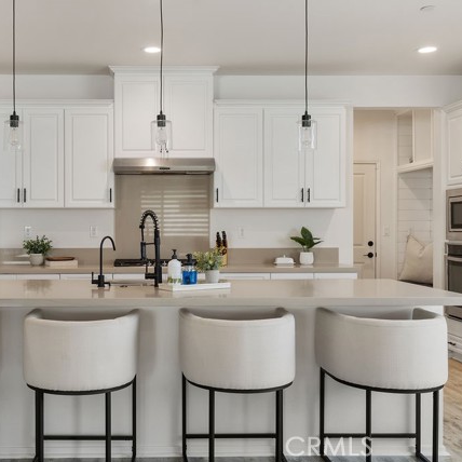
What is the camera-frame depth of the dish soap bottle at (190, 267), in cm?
361.0
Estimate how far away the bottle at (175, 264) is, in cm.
361.0
